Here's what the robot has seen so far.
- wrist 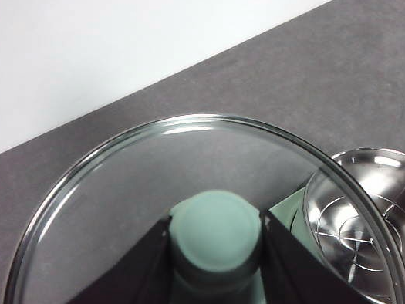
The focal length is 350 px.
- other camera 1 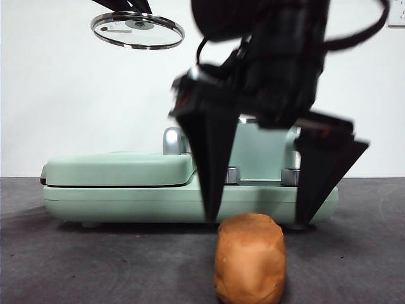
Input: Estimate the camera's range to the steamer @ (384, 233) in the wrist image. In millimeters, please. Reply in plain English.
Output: From where the picture was taken, the steamer @ (384, 233) in the wrist image is about 149 millimetres away.
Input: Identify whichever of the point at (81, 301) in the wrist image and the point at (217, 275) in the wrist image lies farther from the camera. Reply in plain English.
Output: Between the point at (81, 301) in the wrist image and the point at (217, 275) in the wrist image, the one lying at greater depth is the point at (217, 275) in the wrist image.
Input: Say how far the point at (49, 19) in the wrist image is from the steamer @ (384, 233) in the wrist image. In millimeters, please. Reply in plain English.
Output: Straight-line distance, the point at (49, 19) in the wrist image to the steamer @ (384, 233) in the wrist image: 444 millimetres.
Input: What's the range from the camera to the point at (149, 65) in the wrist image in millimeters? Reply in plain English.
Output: From the look of it, the point at (149, 65) in the wrist image is 583 millimetres from the camera.
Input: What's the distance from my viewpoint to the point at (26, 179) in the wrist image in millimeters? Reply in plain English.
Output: The range from the camera to the point at (26, 179) in the wrist image is 520 millimetres.
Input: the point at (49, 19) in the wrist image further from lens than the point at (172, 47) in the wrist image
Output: No
